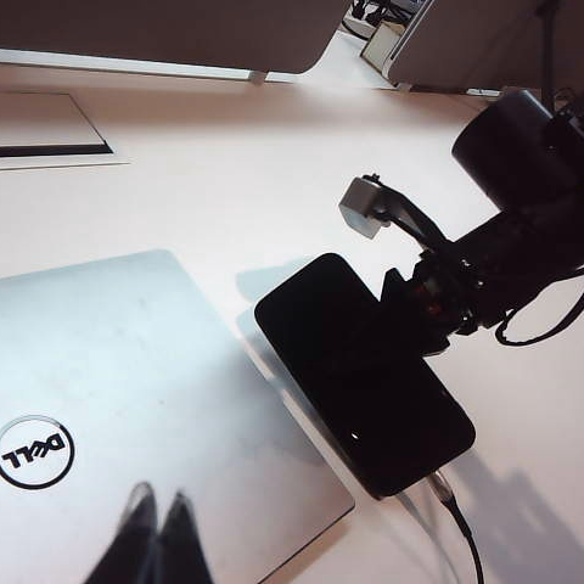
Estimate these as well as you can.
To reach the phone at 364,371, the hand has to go right.
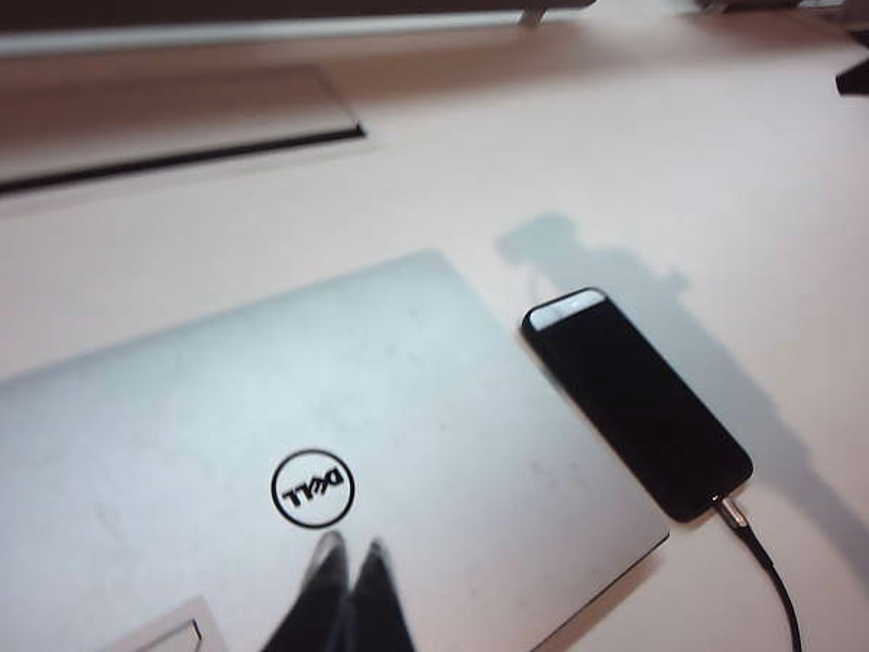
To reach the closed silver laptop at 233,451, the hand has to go left.
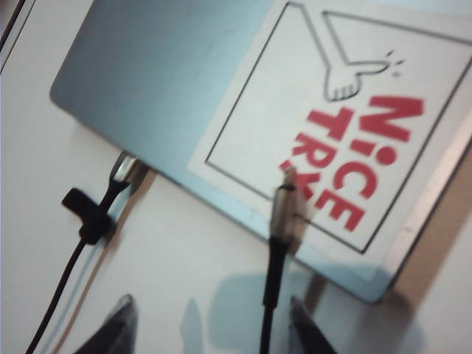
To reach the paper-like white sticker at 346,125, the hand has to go right.
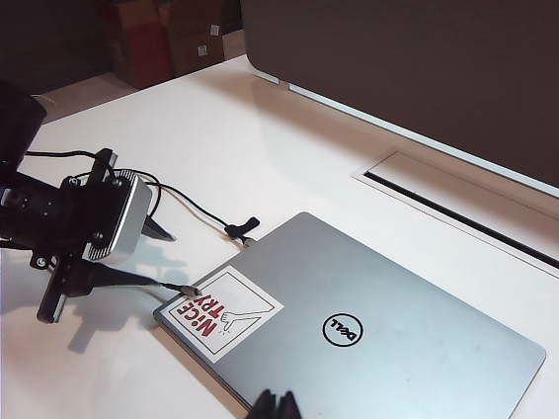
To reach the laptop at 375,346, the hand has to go right.
